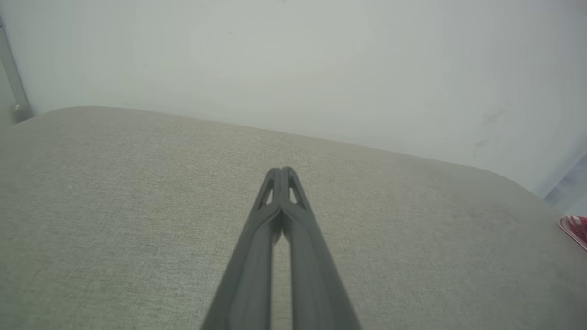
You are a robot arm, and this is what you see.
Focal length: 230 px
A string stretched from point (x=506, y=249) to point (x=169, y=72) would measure 75.8 cm.
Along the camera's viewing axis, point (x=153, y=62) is 56.2 cm out.
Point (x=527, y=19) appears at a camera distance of 55.9 cm.
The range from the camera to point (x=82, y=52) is 53.8 cm.
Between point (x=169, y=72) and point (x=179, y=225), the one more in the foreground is point (x=179, y=225).
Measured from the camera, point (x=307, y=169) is 35.6 cm away.
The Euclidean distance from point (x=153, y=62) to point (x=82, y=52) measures 17.7 cm.
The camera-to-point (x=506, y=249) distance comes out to 29.5 cm.
